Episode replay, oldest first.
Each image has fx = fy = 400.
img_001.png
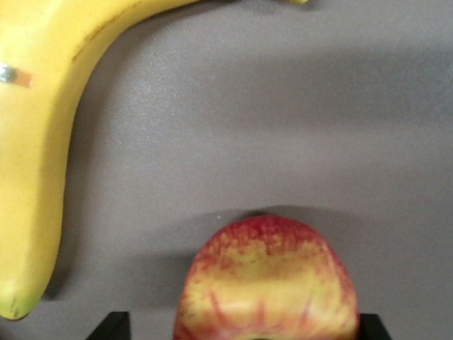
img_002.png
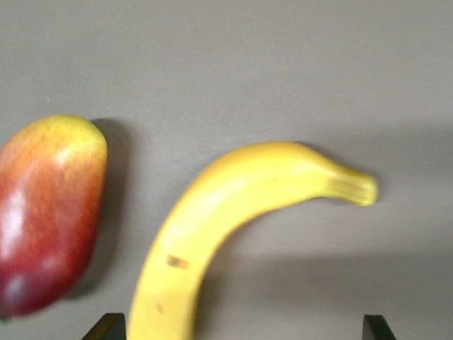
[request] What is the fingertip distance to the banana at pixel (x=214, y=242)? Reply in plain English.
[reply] roughly 2.4 inches
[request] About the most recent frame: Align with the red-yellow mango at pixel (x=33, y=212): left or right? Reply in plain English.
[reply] Left, no doubt.
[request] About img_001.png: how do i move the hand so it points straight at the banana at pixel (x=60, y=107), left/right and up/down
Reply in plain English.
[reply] Correction is 2.6 inches left and 3.6 inches up.
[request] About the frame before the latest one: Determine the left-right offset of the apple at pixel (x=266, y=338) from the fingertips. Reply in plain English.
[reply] I'd say 0.4 inches right.
